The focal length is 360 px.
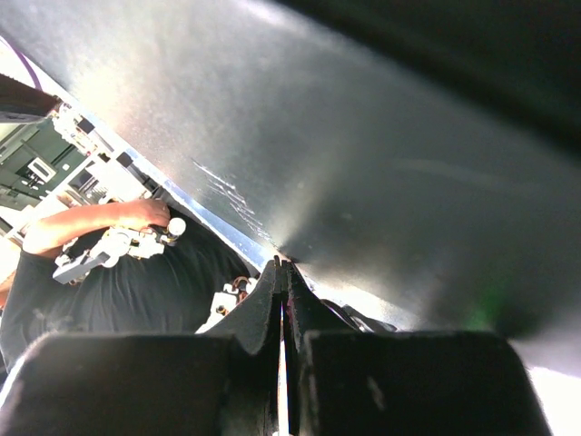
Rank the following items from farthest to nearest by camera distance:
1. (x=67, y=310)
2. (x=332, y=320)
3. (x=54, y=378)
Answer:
(x=67, y=310)
(x=332, y=320)
(x=54, y=378)

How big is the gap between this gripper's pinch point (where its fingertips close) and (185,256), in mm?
805

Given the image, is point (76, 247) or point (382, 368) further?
point (76, 247)

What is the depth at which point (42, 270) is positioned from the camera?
0.787 meters

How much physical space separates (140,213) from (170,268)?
0.154 metres

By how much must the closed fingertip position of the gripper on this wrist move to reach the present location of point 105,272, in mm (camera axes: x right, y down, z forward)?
(-446, 109, 713)

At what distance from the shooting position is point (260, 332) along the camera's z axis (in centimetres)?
7.6

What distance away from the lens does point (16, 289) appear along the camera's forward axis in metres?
0.757

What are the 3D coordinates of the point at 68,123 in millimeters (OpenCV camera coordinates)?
(-2168, -943, 3455)

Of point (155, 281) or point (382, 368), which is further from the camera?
point (155, 281)

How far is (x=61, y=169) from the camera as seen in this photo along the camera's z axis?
3.888 metres

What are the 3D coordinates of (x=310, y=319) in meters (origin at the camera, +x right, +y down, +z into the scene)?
(0.005, 0.024, 0.085)

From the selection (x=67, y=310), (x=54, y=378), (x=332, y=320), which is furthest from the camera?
(x=67, y=310)

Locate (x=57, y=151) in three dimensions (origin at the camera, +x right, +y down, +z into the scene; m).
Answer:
(-2.599, -0.761, 3.947)

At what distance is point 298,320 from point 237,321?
0.014 metres

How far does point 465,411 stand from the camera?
29 millimetres

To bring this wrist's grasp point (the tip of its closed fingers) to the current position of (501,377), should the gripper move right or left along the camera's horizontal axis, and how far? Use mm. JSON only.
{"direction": "right", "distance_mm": 20}

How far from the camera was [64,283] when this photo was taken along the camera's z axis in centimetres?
81.3

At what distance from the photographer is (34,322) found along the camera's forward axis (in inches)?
29.73

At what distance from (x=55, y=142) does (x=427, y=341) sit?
483.8 cm

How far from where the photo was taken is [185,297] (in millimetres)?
871

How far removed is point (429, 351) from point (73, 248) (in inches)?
35.93

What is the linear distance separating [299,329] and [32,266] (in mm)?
910

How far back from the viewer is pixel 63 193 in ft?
10.233

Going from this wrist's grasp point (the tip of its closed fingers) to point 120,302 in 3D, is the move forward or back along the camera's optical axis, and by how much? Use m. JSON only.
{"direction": "forward", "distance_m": 0.689}

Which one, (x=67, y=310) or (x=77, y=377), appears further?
(x=67, y=310)
